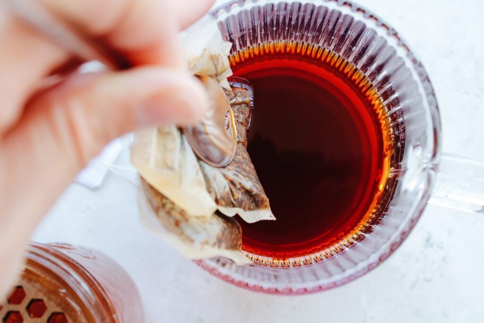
Q1. camera to the red tea liquid near (313, 148) distance pls
A1. 18.7 cm

Q2. The point at (87, 109) and the point at (290, 135): which is further from the camera?
A2. the point at (290, 135)

Q3. From this vantage point, how far off is the point at (81, 202)?
A3. 19.1 cm

Q4. need distance the red tea liquid near (313, 148) to the point at (93, 185)
A4. 7.4 cm

